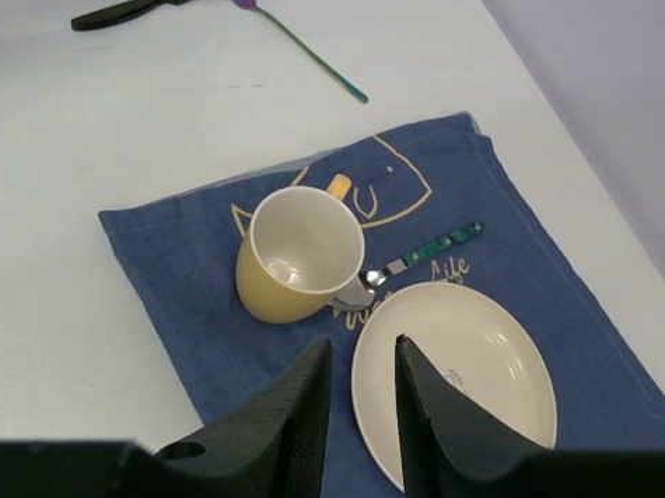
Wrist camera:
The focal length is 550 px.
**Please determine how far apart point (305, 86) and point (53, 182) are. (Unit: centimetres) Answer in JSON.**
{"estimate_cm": 25.8}

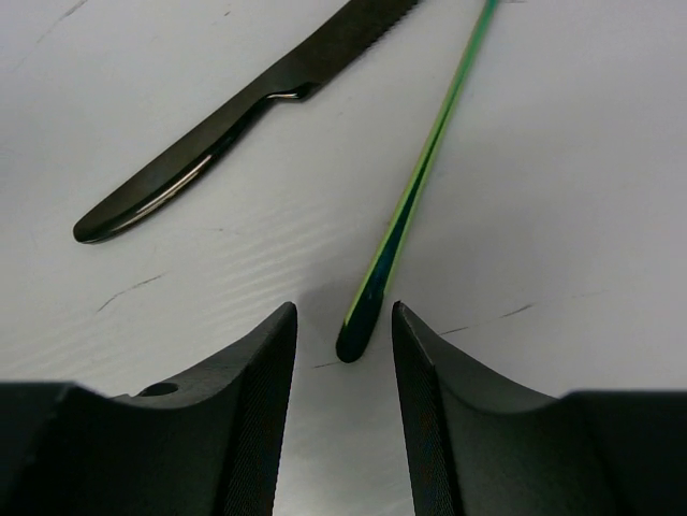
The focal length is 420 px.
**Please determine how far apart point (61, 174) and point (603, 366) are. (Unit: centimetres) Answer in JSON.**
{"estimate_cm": 22.1}

